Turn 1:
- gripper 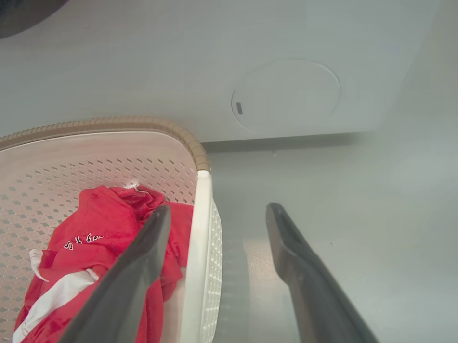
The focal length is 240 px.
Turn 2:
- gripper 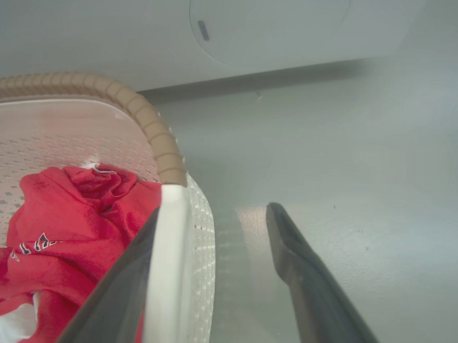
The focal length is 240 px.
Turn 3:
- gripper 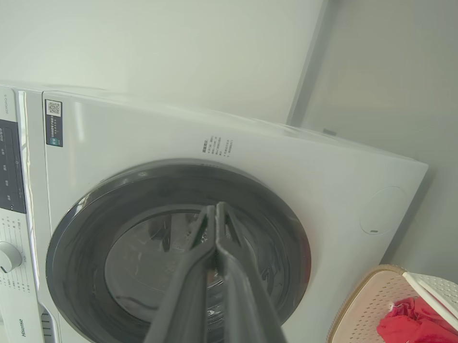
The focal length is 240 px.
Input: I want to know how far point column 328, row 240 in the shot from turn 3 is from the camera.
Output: Point column 328, row 240 in the shot from turn 3 appears at a camera distance of 444 mm.
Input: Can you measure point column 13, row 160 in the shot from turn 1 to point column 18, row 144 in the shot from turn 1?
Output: The distance of point column 13, row 160 in the shot from turn 1 from point column 18, row 144 in the shot from turn 1 is about 23 mm.
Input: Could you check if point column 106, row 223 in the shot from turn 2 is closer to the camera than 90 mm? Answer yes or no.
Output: No
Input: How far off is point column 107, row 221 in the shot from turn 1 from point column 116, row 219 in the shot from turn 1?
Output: Measured in 3D, the distance from point column 116, row 219 in the shot from turn 1 to point column 107, row 221 in the shot from turn 1 is 9 mm.
